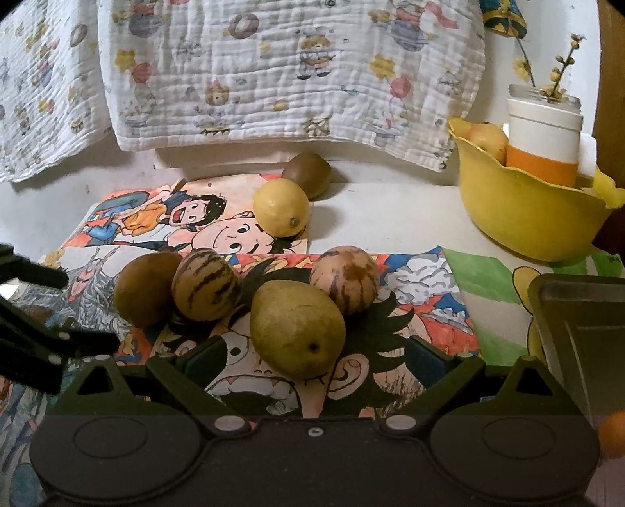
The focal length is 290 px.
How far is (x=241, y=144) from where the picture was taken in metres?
0.34

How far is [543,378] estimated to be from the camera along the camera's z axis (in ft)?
0.20

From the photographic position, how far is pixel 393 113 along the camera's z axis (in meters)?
0.29

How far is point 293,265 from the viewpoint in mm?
252

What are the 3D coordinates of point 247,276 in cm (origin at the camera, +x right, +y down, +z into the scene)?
(-5.8, 0.7, 24.5)

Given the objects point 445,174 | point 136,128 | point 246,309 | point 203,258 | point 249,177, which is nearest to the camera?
point 203,258

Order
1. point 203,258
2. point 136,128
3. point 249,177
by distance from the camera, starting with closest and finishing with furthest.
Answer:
point 203,258
point 136,128
point 249,177

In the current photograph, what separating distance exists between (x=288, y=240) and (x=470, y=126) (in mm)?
242

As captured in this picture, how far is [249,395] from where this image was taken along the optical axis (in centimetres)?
16.2

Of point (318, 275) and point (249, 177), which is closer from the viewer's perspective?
point (318, 275)

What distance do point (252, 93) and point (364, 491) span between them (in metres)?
0.36

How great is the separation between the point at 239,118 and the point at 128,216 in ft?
0.68

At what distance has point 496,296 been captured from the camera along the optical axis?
20.8 cm

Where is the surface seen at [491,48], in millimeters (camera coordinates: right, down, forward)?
(213, -267, 226)

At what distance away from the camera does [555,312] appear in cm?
18.4

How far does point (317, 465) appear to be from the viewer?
0.04 m

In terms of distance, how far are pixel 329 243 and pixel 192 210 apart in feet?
0.62

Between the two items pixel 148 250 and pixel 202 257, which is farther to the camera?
pixel 148 250

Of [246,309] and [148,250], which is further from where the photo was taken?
[148,250]

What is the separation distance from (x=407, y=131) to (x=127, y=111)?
33.4cm

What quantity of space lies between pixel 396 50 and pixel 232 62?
18.3 centimetres

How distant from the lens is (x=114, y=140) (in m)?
0.35

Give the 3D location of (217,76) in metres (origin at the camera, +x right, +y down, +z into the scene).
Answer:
(-0.114, -0.224, 0.270)
